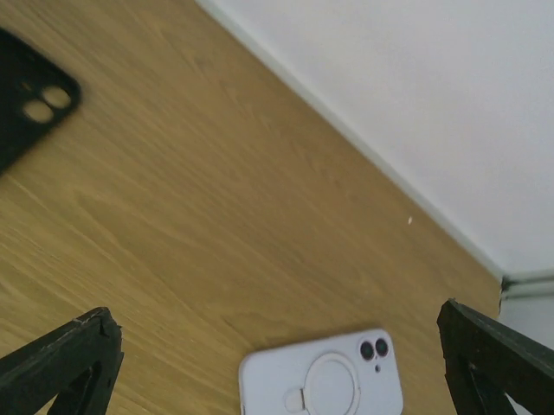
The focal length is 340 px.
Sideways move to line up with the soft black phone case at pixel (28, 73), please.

17.7 centimetres to the left

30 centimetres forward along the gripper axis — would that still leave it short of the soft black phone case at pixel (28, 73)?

nope

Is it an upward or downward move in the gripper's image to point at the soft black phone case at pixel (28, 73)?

up

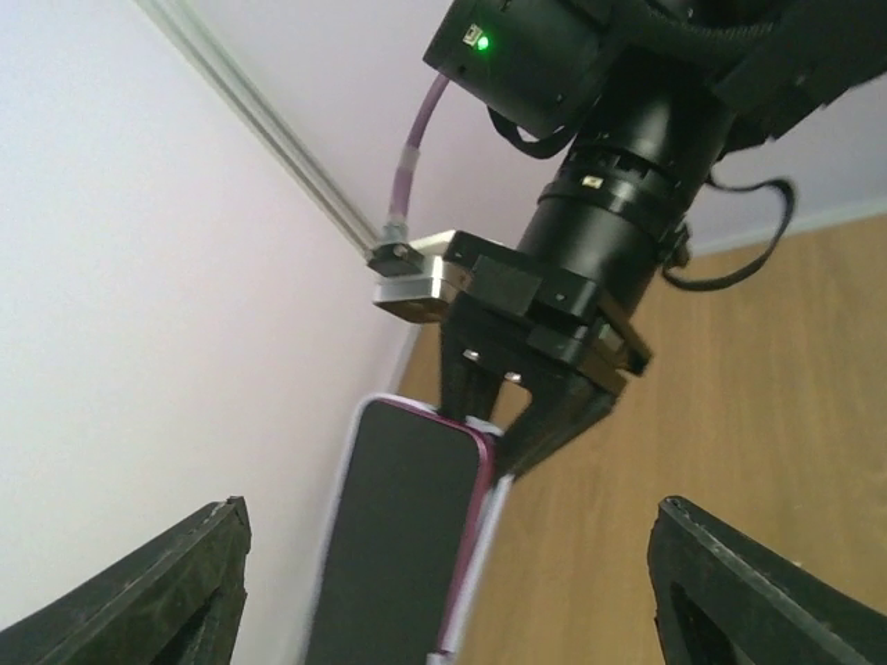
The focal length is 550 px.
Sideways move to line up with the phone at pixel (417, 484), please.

1.0 centimetres to the left

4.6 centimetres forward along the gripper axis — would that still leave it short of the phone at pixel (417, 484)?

yep

